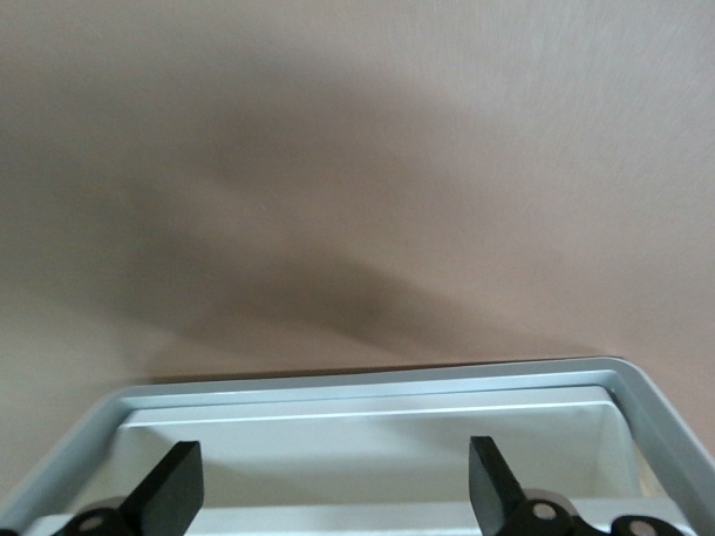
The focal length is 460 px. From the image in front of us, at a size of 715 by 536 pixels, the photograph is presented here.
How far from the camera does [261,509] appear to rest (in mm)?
179

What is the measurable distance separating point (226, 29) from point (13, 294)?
191 millimetres

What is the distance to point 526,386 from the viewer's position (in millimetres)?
228

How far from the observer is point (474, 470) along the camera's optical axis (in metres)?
0.14

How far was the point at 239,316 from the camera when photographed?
0.24 meters

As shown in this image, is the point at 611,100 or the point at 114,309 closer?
the point at 611,100

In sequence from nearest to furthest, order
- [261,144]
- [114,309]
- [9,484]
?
[261,144] → [114,309] → [9,484]

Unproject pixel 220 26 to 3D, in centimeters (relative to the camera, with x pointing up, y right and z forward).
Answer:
(9.5, -5.4, 18.1)

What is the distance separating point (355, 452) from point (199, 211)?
149 millimetres

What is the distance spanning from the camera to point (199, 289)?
237 mm

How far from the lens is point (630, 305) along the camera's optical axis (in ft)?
0.70

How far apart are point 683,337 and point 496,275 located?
99mm

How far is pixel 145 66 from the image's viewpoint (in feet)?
0.63

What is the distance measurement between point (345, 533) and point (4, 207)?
0.22m

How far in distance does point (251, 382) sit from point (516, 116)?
7.47 inches

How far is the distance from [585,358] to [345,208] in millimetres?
144

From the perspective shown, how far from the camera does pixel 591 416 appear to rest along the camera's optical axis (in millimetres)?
214

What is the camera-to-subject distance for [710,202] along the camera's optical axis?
187 millimetres

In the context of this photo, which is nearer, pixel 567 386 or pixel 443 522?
pixel 443 522

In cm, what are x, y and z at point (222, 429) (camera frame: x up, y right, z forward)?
(-8.8, -7.4, 24.7)

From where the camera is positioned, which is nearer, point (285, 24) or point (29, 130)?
point (285, 24)

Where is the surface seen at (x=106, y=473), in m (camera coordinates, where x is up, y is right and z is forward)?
(-0.105, -0.129, 0.232)

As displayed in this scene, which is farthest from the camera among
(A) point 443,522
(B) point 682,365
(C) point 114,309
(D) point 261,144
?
(C) point 114,309
